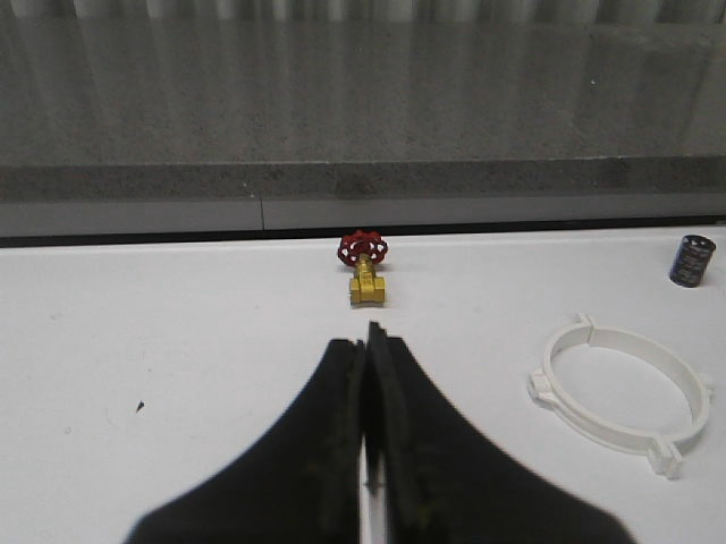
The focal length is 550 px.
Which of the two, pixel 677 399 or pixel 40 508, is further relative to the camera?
pixel 677 399

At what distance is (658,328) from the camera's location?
0.512 metres

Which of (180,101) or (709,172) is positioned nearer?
(709,172)

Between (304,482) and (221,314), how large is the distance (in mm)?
475

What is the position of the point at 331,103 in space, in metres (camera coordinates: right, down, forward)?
(-0.041, -0.183, 0.709)

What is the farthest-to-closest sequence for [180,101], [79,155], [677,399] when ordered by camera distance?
[180,101], [79,155], [677,399]

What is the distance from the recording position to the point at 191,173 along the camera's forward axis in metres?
0.574

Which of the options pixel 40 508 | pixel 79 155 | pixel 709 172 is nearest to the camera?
pixel 40 508

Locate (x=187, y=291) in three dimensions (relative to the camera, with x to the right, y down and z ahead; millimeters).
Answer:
(-174, 45, 552)

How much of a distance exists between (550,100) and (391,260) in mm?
314

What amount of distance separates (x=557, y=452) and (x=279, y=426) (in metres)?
0.376

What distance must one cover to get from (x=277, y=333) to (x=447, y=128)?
0.311 meters

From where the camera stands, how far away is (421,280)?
1.876 ft

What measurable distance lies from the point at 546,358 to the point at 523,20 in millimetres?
828

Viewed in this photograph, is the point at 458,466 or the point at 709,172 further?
the point at 709,172

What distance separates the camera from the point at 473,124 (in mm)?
657

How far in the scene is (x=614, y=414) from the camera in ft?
1.424

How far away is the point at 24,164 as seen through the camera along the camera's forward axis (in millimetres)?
557

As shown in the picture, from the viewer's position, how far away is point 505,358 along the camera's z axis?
0.482 meters

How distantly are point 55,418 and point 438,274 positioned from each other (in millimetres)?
363

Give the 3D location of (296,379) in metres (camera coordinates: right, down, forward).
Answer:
(-0.055, 0.109, 0.459)

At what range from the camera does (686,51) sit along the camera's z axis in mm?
917

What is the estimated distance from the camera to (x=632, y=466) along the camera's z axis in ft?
1.297
